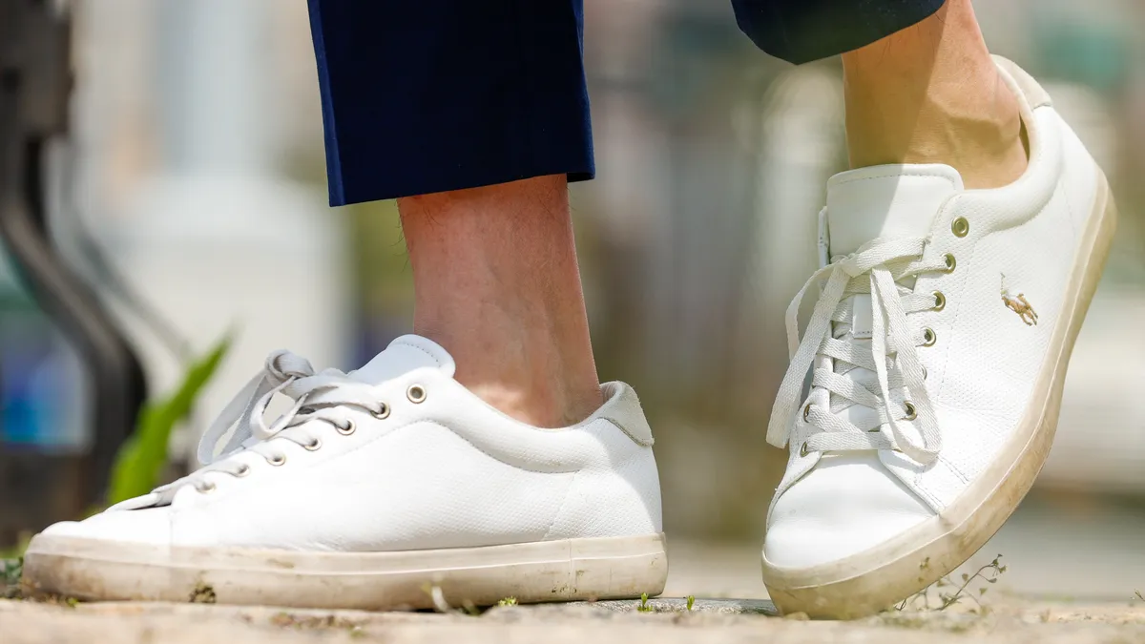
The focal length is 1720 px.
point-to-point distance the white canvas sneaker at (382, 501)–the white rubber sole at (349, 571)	1.4 inches
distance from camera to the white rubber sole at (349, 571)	30.7 inches
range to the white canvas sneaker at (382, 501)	31.1 inches
